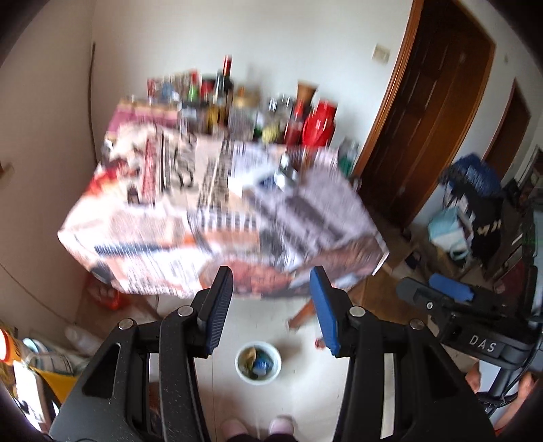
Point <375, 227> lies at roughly 49.3 centimetres from the camera.
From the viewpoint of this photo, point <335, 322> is 6.9 centimetres away.
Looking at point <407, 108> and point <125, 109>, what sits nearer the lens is point <125, 109>.
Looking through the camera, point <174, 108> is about 60.1 centimetres away.
